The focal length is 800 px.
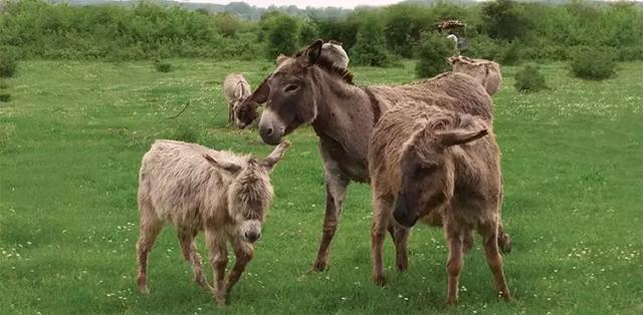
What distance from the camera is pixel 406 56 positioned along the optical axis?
44.8 m

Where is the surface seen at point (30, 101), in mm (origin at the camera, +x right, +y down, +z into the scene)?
(-9906, -1899, 27234)

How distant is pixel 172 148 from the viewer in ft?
31.9

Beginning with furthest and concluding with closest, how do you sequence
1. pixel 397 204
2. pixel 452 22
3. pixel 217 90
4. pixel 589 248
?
pixel 452 22 > pixel 217 90 > pixel 589 248 > pixel 397 204

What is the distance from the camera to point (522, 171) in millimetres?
16281

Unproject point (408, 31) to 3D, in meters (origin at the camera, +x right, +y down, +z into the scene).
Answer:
(4.94, -7.16, 45.44)

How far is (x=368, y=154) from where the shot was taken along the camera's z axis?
9.32m

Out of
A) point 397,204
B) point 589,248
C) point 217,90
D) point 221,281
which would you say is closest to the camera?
point 397,204

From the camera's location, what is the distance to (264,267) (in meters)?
10.3

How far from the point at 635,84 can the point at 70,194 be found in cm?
2259

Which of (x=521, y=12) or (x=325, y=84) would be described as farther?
(x=521, y=12)

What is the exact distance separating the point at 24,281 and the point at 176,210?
2368 mm

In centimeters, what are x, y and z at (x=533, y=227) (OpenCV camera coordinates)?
(319, 105, 1199)

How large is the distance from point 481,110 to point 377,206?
112 inches

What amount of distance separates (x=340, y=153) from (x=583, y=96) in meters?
19.0

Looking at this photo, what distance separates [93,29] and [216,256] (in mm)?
48204

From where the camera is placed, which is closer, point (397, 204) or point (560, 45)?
point (397, 204)

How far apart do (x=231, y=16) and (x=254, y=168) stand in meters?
61.6

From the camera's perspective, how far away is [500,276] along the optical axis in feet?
28.2

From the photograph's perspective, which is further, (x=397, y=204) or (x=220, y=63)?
(x=220, y=63)

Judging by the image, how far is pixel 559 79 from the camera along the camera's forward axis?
3222cm

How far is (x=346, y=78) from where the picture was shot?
32.3 feet

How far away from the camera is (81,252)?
11.1m
